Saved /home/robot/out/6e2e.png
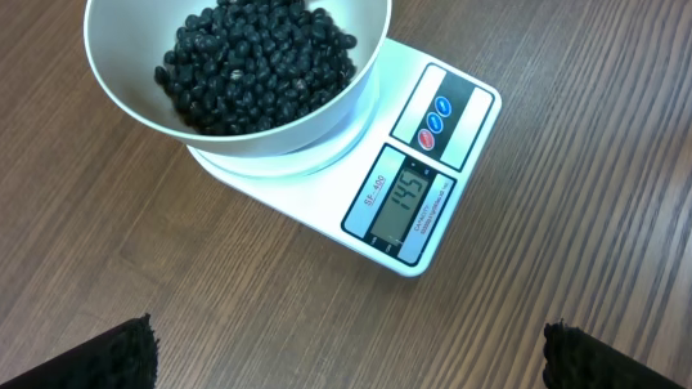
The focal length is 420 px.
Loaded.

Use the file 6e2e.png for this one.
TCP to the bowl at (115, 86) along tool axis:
15.2 centimeters
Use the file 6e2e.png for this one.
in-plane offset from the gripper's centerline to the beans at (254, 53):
left by 6.8 centimeters and up by 3.7 centimeters
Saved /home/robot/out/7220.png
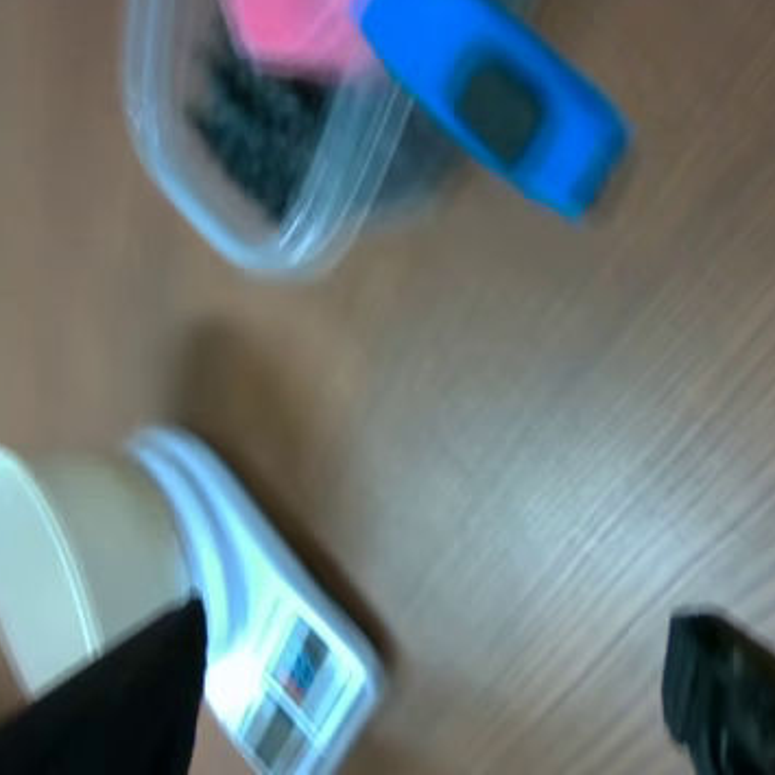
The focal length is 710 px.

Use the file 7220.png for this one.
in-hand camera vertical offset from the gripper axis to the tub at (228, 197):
up by 2.7 centimeters
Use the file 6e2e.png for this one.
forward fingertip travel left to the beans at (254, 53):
20.9 centimeters
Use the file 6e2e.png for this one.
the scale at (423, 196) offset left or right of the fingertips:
right by 4.3 centimeters
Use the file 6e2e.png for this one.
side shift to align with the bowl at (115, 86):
left by 13.0 centimeters
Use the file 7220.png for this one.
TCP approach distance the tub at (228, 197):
18.1 centimeters
